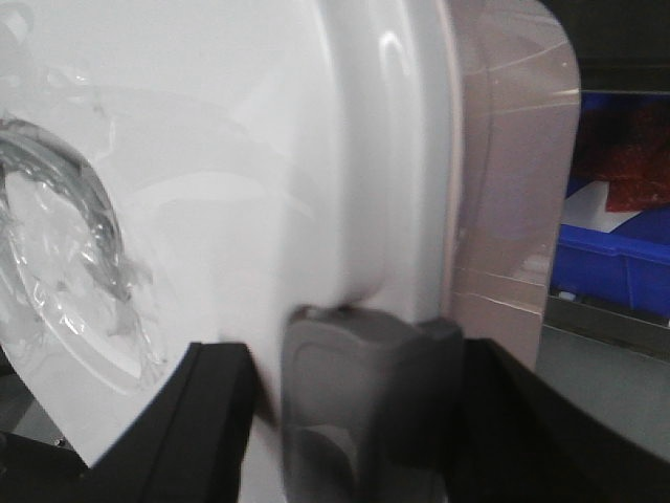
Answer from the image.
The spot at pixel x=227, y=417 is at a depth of 83 mm.
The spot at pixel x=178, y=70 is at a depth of 92 mm.
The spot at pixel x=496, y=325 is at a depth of 137 mm.
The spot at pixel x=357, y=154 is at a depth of 75 mm.
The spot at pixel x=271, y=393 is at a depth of 106 mm.
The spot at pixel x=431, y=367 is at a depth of 82 mm.
